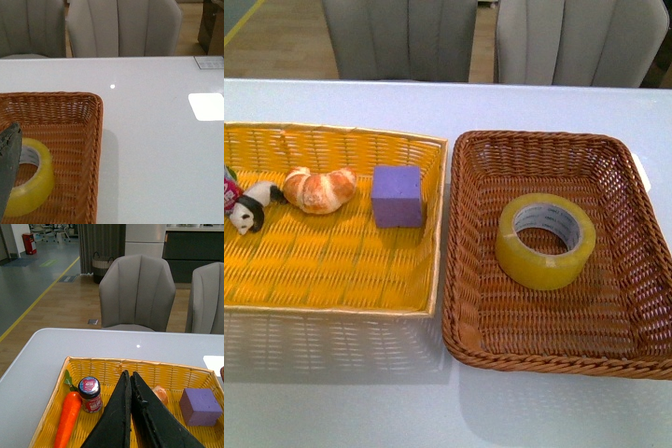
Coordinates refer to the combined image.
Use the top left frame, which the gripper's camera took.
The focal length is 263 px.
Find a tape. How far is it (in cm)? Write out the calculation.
Location: (33, 179)
Edges: (25, 214), (43, 144)
Apparent size = sqrt((43 - 25)**2 + (214 - 144)**2) = 72 px
Physical size ~ 10.6 cm
Distance from the camera = focal length * physical size / apparent size = 263 * 10.6 / 72 = 38.7 cm
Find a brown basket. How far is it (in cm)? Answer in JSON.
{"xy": [63, 111], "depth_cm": 53.7}
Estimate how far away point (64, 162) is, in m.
0.47
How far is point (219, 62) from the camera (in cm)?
81.2
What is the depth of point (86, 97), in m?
0.52
